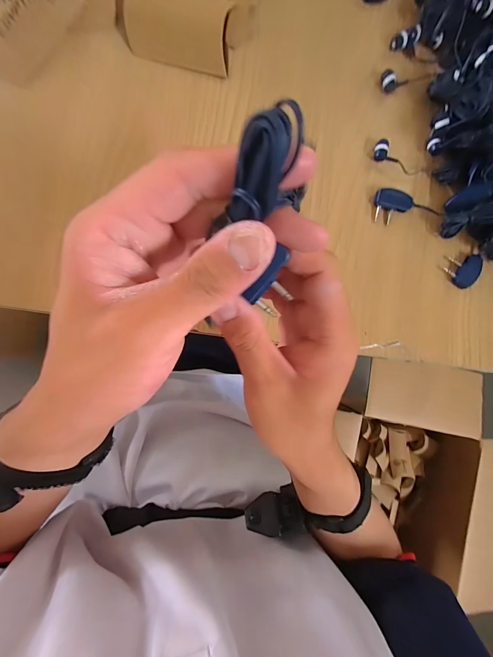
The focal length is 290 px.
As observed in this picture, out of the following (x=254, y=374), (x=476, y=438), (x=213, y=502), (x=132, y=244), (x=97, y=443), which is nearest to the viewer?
(x=132, y=244)

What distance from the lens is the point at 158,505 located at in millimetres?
318

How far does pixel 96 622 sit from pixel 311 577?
15.4 centimetres

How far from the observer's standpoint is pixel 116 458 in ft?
1.111

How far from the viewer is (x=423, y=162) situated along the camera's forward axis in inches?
11.29

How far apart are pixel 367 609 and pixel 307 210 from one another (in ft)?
1.089

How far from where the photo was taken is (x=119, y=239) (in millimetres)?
108

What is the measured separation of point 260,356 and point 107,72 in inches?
10.93

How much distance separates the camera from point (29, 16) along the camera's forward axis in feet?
0.714

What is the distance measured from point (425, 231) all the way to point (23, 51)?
0.373 metres

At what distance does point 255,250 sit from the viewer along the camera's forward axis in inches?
4.02

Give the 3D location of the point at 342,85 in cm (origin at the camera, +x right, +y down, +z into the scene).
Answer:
(9.1, -23.2, 27.8)

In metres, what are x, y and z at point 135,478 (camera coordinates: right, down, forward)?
(-0.127, 0.172, 0.333)

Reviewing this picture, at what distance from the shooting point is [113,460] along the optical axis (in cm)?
33.5

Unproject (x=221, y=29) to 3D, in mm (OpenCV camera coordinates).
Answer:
(-21, -255, 248)

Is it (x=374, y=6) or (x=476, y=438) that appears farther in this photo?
(x=476, y=438)

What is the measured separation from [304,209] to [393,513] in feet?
2.791

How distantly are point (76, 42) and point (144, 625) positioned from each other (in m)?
0.434

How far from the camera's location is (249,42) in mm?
260

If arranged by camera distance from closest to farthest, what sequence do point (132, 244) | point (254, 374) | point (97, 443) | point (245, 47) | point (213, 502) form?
point (132, 244) → point (254, 374) → point (97, 443) → point (245, 47) → point (213, 502)

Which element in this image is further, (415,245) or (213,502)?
(213,502)

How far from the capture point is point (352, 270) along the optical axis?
10.65 inches

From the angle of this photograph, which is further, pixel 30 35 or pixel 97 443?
pixel 30 35
